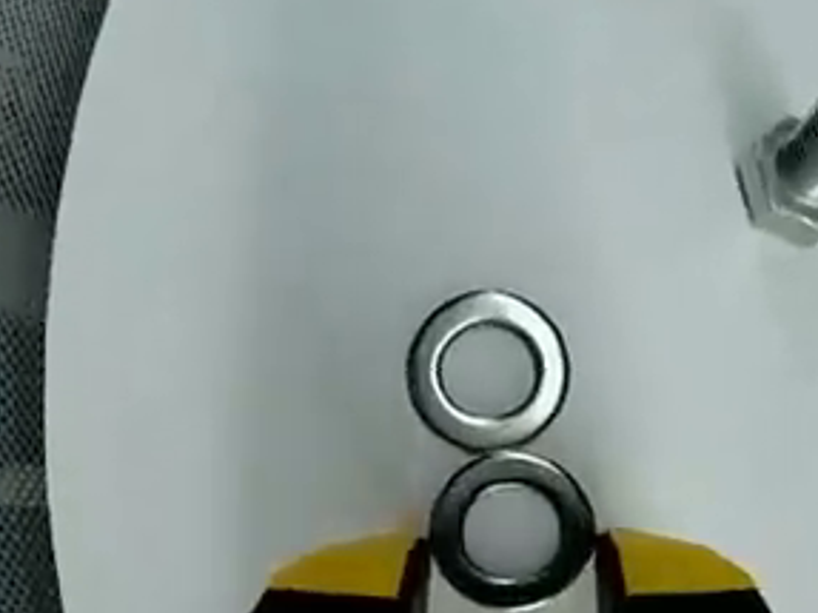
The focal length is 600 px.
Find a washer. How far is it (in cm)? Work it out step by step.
Pixel: (483, 306)
Endpoints: (409, 370), (568, 370)
Span in pixels = 568 - 409 = 159 px
True span ≈ 3.6 cm
Depth = focal length * true span / span in pixels = 600 * 3.6 / 159 = 13.6 cm
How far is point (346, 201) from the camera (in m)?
0.15
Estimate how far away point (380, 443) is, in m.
0.13
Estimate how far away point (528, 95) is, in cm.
15.8
